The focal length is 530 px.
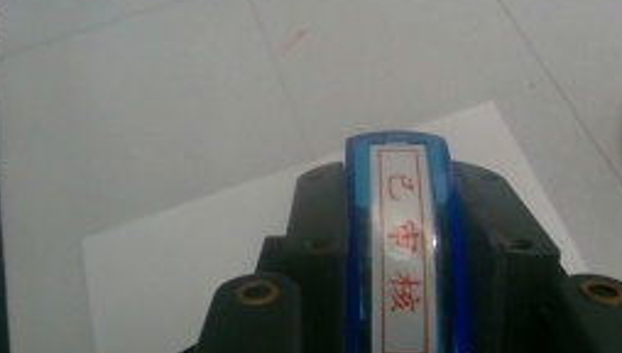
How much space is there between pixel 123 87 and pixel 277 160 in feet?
0.23

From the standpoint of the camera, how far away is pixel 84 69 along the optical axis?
215 mm

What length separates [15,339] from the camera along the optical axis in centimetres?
17.0

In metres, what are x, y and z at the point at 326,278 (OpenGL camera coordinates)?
(0.002, -0.014, -0.075)

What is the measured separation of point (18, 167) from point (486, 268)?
7.08 inches

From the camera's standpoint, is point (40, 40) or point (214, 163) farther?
point (40, 40)

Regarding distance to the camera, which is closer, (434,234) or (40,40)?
(434,234)

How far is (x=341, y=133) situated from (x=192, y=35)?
77mm

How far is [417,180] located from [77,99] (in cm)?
16.7

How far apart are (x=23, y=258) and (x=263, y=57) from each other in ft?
0.36

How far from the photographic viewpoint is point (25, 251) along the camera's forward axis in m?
0.18

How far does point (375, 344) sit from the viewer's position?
7.7cm

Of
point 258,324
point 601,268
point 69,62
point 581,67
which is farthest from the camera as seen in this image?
point 69,62

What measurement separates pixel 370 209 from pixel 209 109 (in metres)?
0.13

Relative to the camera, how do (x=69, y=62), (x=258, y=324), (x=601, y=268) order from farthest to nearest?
(x=69, y=62) → (x=601, y=268) → (x=258, y=324)

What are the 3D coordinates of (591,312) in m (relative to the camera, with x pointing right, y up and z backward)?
(0.035, -0.017, -0.064)

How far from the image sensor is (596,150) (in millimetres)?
172

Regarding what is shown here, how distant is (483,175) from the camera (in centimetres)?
9.6

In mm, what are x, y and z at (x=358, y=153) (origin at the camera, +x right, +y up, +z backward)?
(8, 4, -88)

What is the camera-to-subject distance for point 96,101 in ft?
0.68

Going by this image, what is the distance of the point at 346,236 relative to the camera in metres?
0.08

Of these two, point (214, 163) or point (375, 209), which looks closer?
point (375, 209)

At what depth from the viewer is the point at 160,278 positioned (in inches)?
6.80
